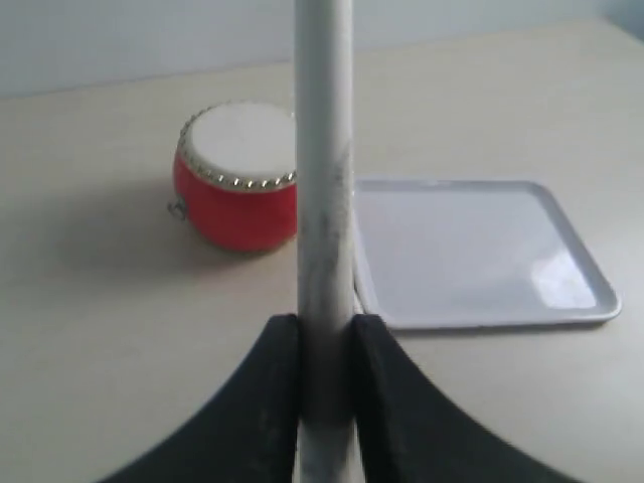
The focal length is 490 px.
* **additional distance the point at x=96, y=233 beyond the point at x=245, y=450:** 0.408 metres
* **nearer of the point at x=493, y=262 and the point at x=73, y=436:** the point at x=73, y=436
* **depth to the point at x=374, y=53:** 0.760 metres
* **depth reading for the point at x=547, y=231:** 0.542 metres
